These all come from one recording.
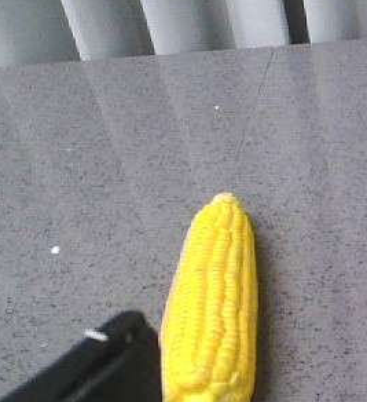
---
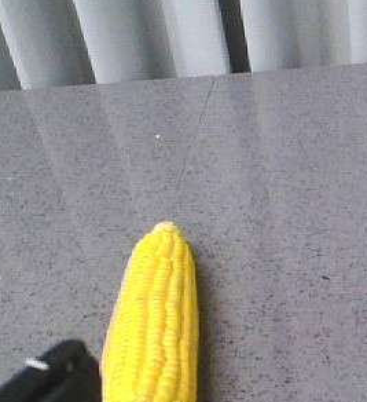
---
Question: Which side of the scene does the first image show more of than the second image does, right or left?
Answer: left

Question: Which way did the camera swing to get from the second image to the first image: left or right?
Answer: left

